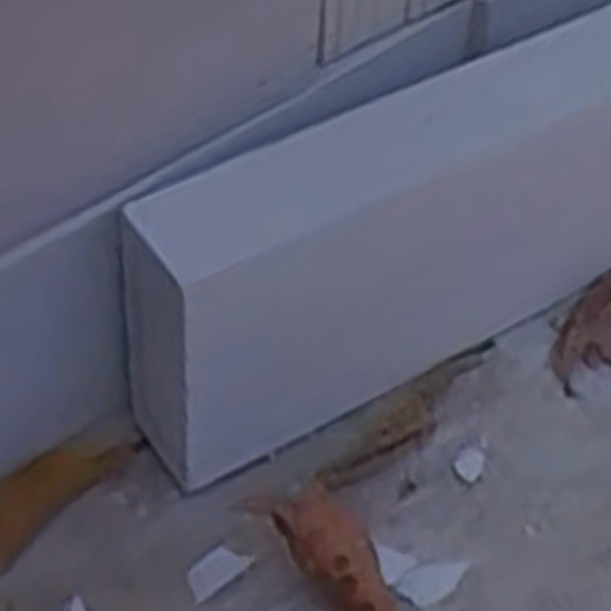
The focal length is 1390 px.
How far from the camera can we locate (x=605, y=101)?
0.883 m

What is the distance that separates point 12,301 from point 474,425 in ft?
1.077

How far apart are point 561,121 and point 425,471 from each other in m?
0.242

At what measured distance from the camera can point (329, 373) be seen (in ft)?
2.972

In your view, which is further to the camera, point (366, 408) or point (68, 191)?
point (366, 408)

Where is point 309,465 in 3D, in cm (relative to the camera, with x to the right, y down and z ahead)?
(0.3, 10.3, 91.4)

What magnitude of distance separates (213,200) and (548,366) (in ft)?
1.007

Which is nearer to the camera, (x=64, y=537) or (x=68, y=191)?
(x=68, y=191)

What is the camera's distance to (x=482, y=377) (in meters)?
0.972

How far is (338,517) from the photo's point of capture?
2.769ft

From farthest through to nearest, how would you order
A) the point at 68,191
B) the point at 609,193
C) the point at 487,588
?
1. the point at 609,193
2. the point at 487,588
3. the point at 68,191

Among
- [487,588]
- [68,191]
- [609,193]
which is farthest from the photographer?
[609,193]

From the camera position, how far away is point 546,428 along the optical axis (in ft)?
3.110

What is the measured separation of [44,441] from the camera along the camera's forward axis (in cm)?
89.3

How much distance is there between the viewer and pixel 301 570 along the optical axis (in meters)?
0.853

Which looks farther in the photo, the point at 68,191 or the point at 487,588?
the point at 487,588

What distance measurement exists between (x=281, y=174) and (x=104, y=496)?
0.803ft

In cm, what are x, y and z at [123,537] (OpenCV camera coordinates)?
(-11.3, 14.3, 88.1)

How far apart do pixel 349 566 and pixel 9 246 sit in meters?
0.262

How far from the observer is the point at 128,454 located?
2.997 feet

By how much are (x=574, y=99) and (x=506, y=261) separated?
0.425 ft

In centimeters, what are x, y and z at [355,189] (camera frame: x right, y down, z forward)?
(3.0, -6.8, 81.3)

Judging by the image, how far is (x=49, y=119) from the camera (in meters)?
0.749
